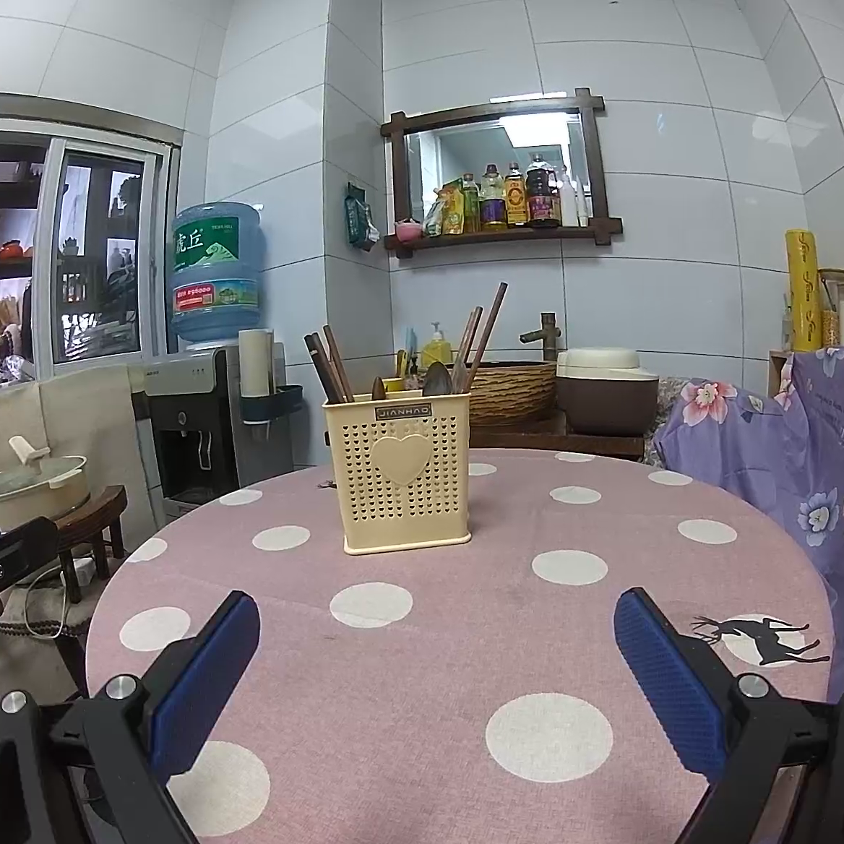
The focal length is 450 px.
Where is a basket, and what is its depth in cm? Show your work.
Position in the image: (397, 451)
Edges: (395, 392), (411, 548)
Span in pixels = √((411 − 395)² + (548 − 392)²) = 157 px
Actual span ≈ 16.1 cm
Distance = focal length × actual span ÷ span in pixels = 450 × 16.1 ÷ 157 = 46.1 cm
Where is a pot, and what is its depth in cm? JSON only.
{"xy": [60, 487], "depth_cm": 54.2}
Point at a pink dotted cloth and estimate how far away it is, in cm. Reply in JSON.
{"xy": [369, 790], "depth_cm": 17.8}
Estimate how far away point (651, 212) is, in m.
1.111
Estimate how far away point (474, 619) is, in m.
0.328
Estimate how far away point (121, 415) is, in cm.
100.8
